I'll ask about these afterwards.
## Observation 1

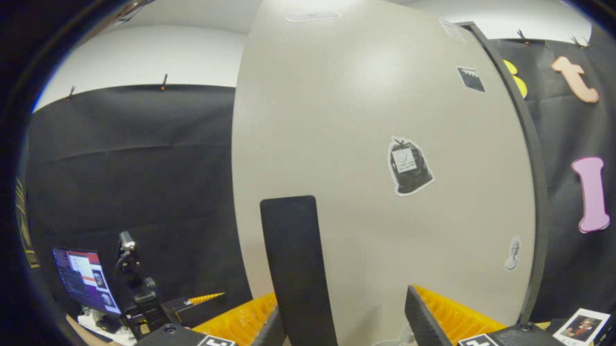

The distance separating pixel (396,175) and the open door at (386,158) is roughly 1.6 cm.
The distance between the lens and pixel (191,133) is 72.0 cm.
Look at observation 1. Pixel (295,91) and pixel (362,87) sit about 5.5 cm from each other.
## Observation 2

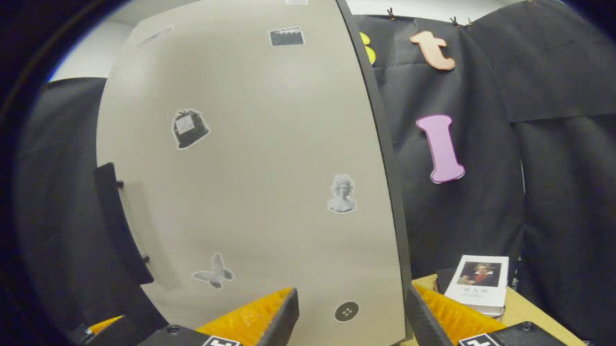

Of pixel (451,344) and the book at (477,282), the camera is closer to pixel (451,344).
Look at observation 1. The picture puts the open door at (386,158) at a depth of 15.8 cm.
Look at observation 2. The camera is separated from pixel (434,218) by 68.1 cm.
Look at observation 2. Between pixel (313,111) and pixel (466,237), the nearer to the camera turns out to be pixel (313,111).
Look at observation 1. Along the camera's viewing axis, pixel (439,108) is 17.4 cm out.
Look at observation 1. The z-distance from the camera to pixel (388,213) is 14.9 cm.
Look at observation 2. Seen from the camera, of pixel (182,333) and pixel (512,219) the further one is pixel (512,219).
